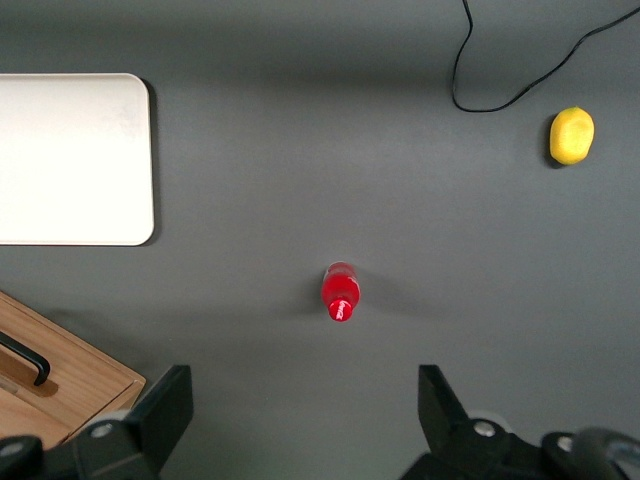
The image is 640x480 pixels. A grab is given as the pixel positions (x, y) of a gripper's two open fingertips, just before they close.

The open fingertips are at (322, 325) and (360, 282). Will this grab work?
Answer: Yes

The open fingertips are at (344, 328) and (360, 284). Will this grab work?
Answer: Yes

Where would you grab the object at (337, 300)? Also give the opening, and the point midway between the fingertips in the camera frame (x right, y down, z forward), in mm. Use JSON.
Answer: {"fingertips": [[319, 301], [362, 298]], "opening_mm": 52, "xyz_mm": [19, 72, 466]}

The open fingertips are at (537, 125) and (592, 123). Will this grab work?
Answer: Yes

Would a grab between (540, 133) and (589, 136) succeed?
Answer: Yes

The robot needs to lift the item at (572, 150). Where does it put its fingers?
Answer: [[563, 166], [570, 106]]

